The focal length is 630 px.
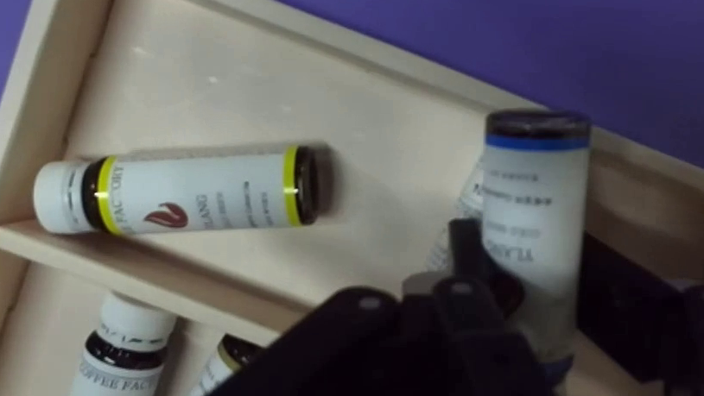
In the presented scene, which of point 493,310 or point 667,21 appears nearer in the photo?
point 493,310

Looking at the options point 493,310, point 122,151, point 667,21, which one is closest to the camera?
point 493,310

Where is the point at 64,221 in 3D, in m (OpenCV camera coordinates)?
(-0.083, 0.007, 0.193)

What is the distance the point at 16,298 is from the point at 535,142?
0.18 m

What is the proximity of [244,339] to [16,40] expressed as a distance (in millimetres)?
118

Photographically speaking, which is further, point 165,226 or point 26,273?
point 26,273

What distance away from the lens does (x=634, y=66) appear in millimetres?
189

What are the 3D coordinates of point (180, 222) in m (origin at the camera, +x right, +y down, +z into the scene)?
(-0.049, 0.007, 0.189)

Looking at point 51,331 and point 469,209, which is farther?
point 51,331

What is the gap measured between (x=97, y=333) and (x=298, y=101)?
0.308ft

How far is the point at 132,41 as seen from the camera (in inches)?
7.99

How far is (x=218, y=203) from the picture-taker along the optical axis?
7.28 inches

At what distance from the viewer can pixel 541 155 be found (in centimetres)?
13.3

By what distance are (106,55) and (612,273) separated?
0.16 meters

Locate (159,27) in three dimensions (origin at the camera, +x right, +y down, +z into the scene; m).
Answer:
(-0.059, -0.053, 0.201)

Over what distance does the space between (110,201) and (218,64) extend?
5.2 cm

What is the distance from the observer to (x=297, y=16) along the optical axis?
0.17 metres

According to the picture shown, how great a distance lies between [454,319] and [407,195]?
0.09 meters

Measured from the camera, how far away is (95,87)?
0.677ft

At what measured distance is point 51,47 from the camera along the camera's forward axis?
0.19 m

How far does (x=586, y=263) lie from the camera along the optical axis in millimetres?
147

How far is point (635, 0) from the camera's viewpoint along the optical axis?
7.34 inches

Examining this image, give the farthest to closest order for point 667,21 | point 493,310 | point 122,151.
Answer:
point 122,151 → point 667,21 → point 493,310
